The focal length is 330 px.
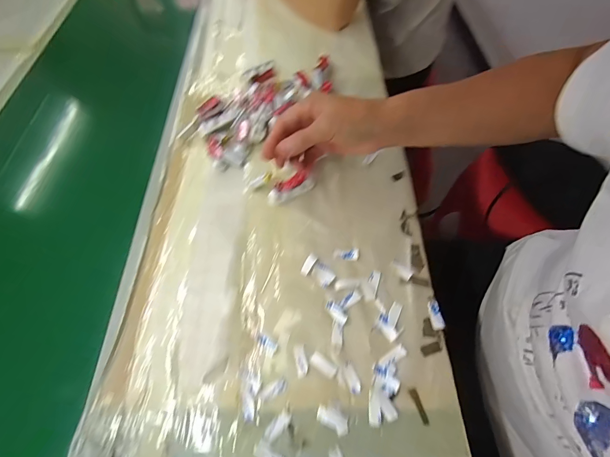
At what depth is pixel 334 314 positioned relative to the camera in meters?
0.337

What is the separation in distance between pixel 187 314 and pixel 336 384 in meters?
0.169

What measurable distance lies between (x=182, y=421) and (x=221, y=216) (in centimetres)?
21.9

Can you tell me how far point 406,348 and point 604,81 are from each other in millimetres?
261

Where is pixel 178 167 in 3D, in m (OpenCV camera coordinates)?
(-0.172, -0.082, 0.452)

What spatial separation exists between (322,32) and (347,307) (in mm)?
514

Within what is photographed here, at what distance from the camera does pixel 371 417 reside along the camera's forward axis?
0.288 meters

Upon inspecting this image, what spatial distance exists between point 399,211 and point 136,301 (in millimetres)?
313

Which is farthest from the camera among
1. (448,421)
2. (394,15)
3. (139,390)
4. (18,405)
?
(394,15)

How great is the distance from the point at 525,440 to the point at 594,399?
0.134 metres

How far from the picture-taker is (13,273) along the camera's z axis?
19.33 inches

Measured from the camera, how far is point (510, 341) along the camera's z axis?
0.369 m

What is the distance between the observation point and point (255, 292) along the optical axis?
353mm

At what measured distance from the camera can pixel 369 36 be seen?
1.901 ft

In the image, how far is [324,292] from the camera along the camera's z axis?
35.0 cm

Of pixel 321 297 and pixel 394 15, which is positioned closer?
pixel 321 297

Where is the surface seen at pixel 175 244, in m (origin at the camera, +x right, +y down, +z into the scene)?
(-0.155, 0.019, 0.396)

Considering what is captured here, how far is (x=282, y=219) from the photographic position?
0.399 metres

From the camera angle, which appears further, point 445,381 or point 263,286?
point 263,286

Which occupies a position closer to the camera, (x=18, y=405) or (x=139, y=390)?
(x=139, y=390)

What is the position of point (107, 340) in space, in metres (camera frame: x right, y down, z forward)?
(-0.198, 0.112, 0.333)

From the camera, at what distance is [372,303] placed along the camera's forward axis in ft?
1.117

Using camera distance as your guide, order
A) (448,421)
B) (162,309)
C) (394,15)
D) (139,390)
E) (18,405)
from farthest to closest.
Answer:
(394,15) > (18,405) > (162,309) > (139,390) > (448,421)
